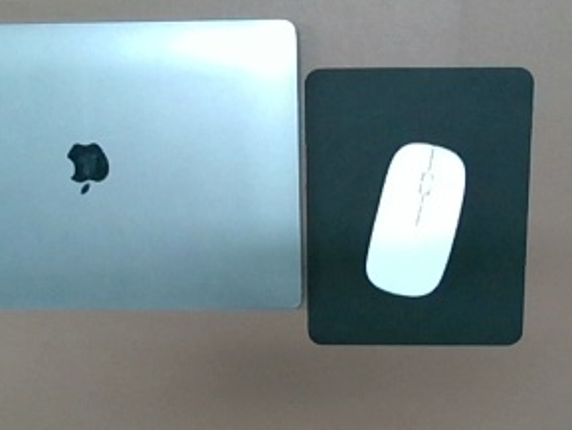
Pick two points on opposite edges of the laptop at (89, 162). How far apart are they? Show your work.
Actual size ≈ 20.8 cm
Edges: (89, 24), (89, 308)
Apparent size = 308 − 24 = 284 px
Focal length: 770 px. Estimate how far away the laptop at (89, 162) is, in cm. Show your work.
Depth = focal length × actual size / apparent size = 770 × 20.8 / 284 = 56.4 cm
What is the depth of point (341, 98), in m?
0.549
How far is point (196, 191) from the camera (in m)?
0.558
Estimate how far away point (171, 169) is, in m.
0.555
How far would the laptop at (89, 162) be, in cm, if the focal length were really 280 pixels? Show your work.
Depth = focal length × actual size / apparent size = 280 × 20.8 / 284 = 20.5 cm
